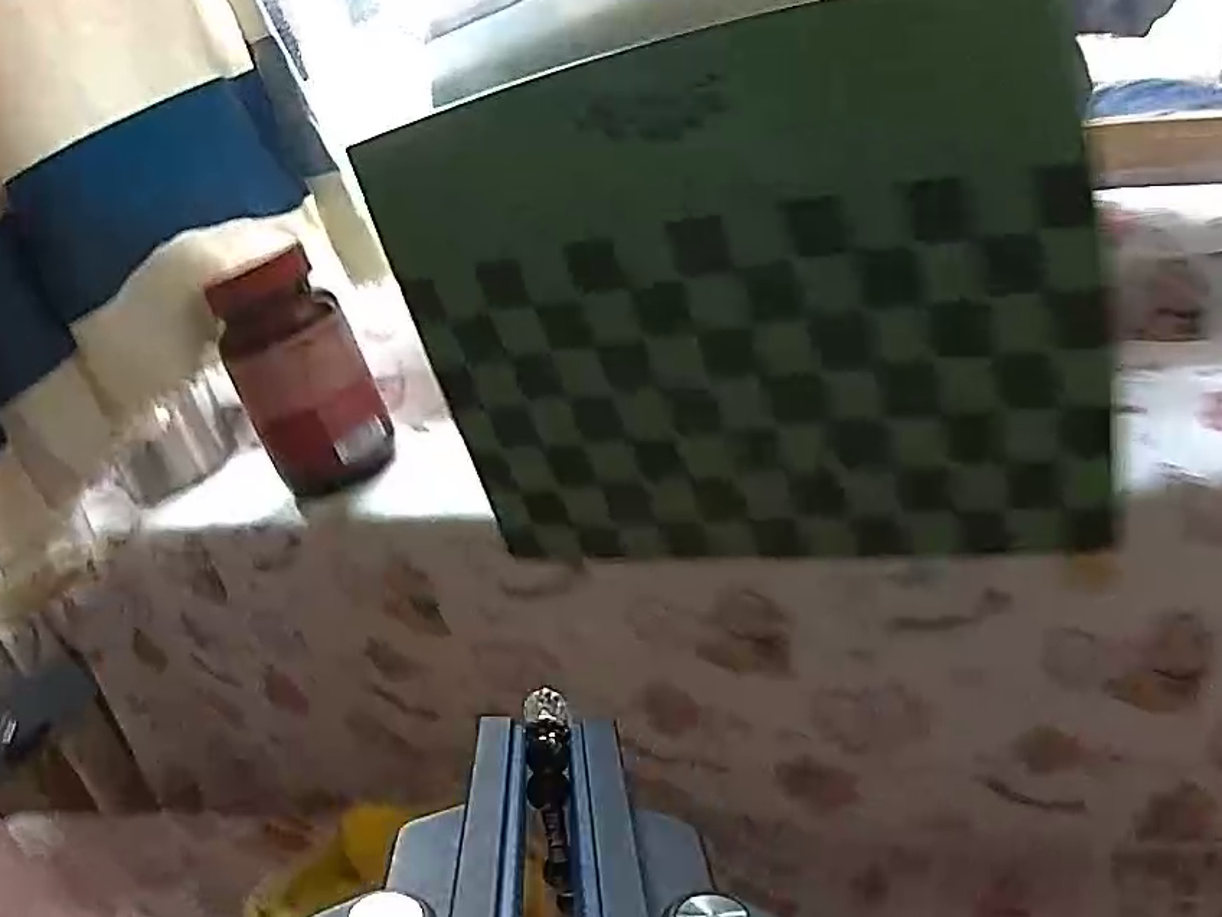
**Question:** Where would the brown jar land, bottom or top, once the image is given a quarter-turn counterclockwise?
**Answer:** Bottom.

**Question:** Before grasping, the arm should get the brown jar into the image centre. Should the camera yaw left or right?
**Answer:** Left.

